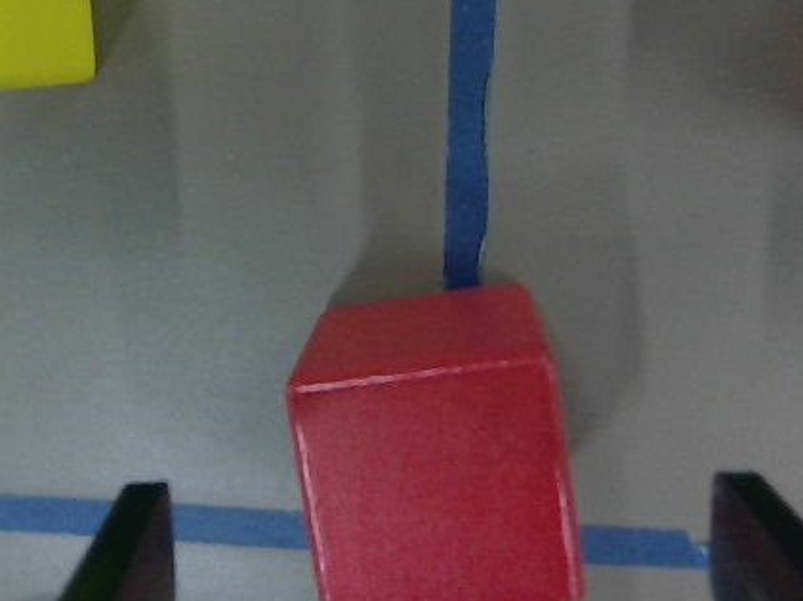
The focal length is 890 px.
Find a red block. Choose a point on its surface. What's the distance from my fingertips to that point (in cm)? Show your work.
Where the fingertips would meet: at (435, 497), depth ≈ 16.0 cm
Red block: at (428, 430), depth ≈ 16.0 cm
Forward = object depth − fingertip depth = 16.0 − 16.0 = 0.0 cm
Right of the fingertips ≈ -0.1 cm
Down from the fingertips ≈ -1.2 cm
Straight-line distance = √(forward² + right² + down²) = √(0.0² + (-0.1)² + (-1.2)²) = 1.2 cm
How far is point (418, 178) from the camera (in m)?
0.203
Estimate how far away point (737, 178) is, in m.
0.196
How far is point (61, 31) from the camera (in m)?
0.186
